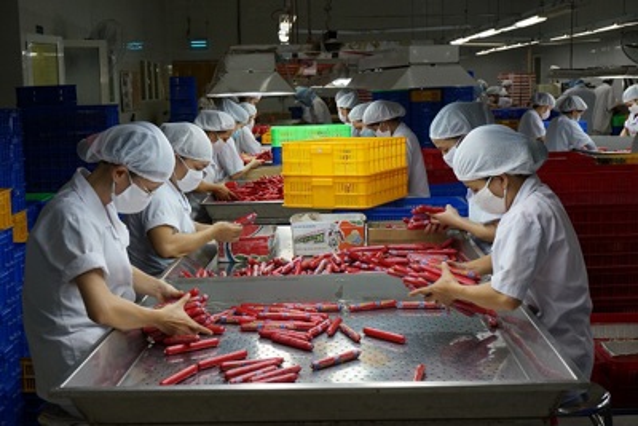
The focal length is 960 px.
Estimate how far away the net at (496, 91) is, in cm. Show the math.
Edge pixels: (486, 90), (506, 92)
Actual span ≈ 23.3 cm
Span in the image = √((506 − 486)² + (92 − 90)²) = 20 px
Depth = focal length × actual span ÷ span in the image = 960 × 23.3 ÷ 20 = 1118.4 cm
